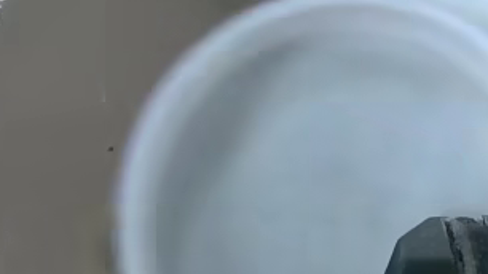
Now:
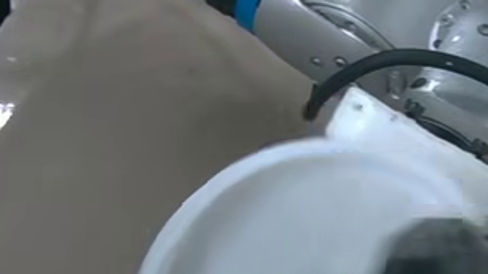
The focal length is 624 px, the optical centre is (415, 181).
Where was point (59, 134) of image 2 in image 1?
out of view
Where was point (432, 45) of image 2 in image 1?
out of view
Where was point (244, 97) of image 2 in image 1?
out of view
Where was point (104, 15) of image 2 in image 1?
out of view
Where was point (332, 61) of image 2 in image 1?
out of view
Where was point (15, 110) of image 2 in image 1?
out of view
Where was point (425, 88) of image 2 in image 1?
out of view
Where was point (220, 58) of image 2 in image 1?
out of view
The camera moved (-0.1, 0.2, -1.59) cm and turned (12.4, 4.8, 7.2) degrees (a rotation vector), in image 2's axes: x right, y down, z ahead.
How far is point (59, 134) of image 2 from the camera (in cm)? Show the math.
In image 1: out of view, so can't triangulate
Estimated depth: about 24.9 cm
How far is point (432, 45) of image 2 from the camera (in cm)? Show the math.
In image 1: out of view, so can't triangulate
Estimated depth: about 21.6 cm
